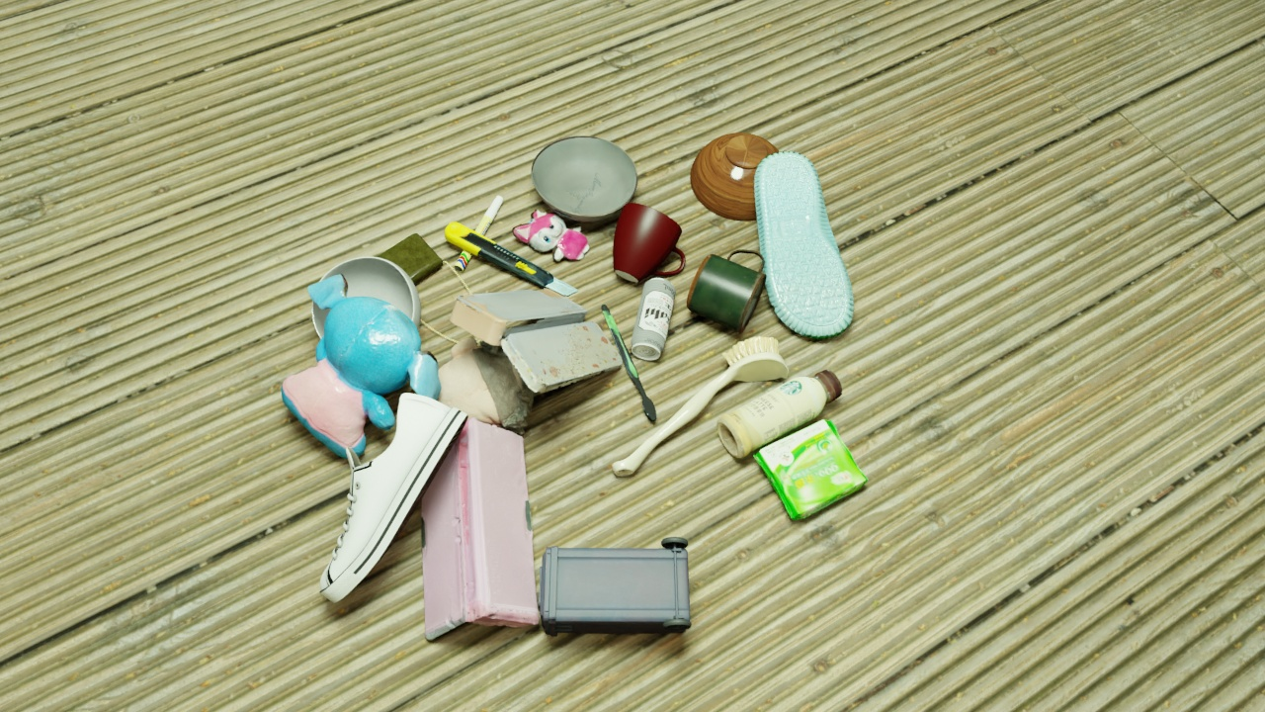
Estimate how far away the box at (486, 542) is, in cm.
104.2
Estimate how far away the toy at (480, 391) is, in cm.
110.9
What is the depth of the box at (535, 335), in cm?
109.6
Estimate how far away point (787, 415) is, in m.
1.099
